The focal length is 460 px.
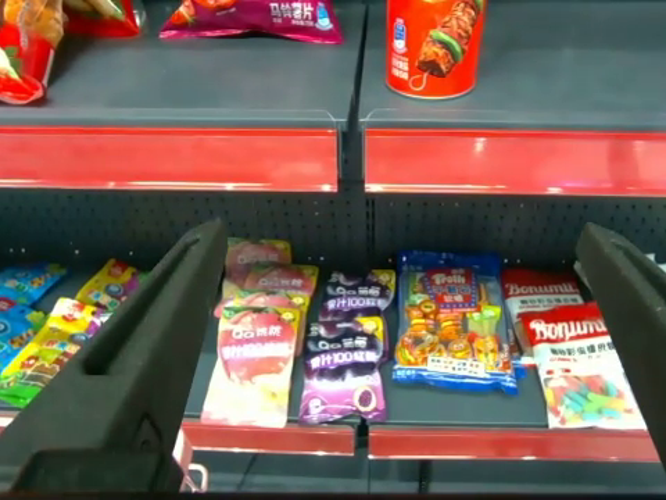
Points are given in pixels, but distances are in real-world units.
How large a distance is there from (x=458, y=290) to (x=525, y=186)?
399 millimetres

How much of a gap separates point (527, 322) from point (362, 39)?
427mm

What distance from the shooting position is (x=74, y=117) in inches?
12.33

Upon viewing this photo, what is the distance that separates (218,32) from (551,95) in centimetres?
30.1

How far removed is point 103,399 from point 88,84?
356mm

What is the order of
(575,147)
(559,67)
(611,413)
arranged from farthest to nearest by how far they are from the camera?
(611,413) > (559,67) > (575,147)

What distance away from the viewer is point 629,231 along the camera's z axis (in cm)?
67.6

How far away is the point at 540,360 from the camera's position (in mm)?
577

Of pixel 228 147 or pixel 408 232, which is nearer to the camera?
pixel 228 147

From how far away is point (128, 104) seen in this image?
323mm

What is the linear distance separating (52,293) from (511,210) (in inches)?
29.37

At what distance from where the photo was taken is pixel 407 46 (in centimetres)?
29.6

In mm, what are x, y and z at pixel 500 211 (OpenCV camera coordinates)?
(256, -58, 669)

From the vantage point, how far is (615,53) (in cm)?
35.6

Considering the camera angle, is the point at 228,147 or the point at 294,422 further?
the point at 294,422

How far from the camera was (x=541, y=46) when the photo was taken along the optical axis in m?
0.375

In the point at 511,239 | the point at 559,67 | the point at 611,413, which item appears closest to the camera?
the point at 559,67

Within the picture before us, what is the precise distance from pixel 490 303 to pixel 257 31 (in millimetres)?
463

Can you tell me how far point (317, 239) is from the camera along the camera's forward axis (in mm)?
736

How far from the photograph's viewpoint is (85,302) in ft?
2.410

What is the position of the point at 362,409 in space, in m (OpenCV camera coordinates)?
(0.039, 0.199, 0.561)

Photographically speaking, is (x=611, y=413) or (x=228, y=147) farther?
(x=611, y=413)

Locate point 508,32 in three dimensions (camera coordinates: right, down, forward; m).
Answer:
(0.164, -0.202, 0.409)
